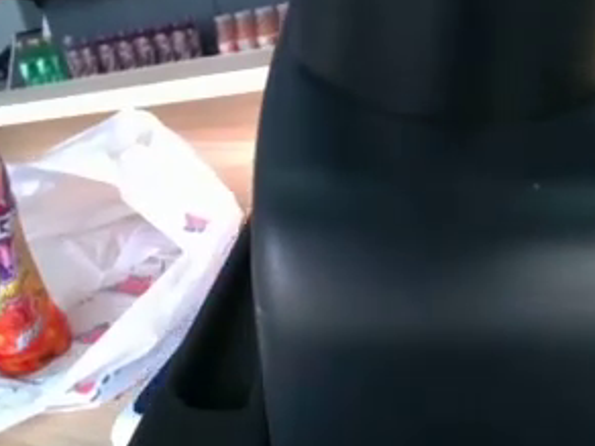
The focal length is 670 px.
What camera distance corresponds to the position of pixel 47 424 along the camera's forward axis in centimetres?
47.2

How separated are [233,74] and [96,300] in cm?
24.4

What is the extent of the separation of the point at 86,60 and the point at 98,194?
1894 mm

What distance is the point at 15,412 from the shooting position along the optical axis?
1.517 feet

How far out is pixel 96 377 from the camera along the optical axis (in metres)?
0.453

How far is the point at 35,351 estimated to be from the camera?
1.773 ft

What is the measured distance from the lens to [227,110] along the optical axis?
72.1cm

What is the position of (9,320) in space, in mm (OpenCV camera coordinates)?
(-220, 75, 534)

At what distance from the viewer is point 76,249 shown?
647 millimetres

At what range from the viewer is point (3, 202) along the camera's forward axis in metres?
0.520

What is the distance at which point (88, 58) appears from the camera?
93.60 inches

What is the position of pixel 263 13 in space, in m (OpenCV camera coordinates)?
(-0.100, -0.658, 2.125)

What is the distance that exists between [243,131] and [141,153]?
0.186 m

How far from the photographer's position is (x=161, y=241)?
654 millimetres

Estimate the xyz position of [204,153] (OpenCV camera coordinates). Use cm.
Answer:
(-10.3, -7.9, 77.8)
